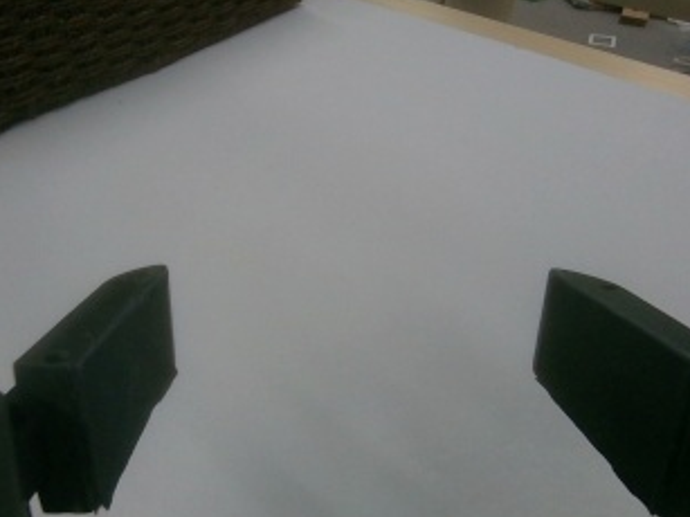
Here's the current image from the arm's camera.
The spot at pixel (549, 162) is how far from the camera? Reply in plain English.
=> Its depth is about 31.3 centimeters.
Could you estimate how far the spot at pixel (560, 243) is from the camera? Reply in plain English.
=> Estimated at 26.3 centimeters.
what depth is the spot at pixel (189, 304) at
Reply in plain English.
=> About 22.4 centimeters from the camera.
